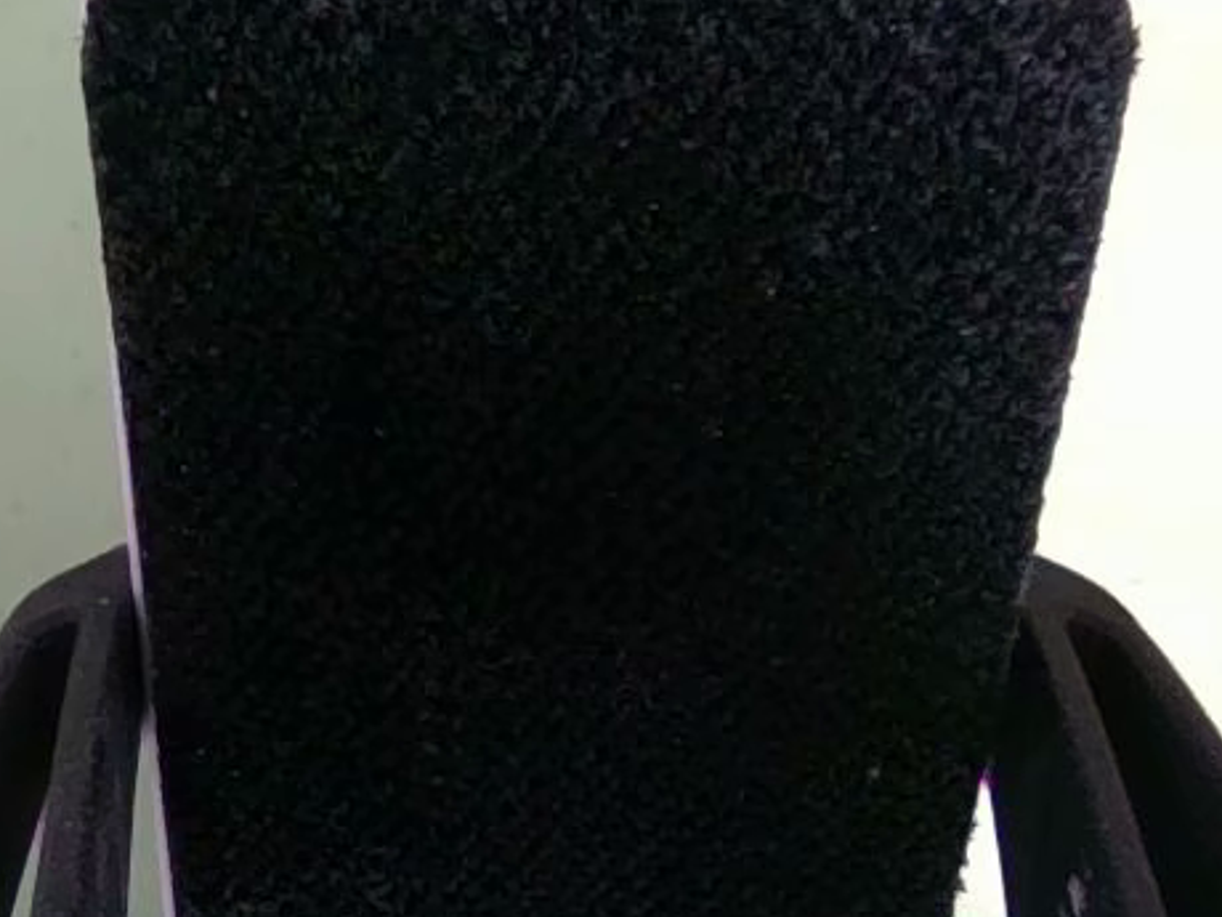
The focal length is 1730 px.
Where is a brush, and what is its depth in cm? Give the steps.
Pixel: (583, 599)
Edge pixels: (134, 568), (1024, 568)
Size in the image = 1024 - 134 = 890 px
Actual size ≈ 5.4 cm
Distance = focal length · actual size / size in the image = 1730 · 5.4 / 890 = 10.5 cm
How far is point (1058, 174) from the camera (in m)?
0.092
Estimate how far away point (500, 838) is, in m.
0.114
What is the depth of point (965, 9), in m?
0.088
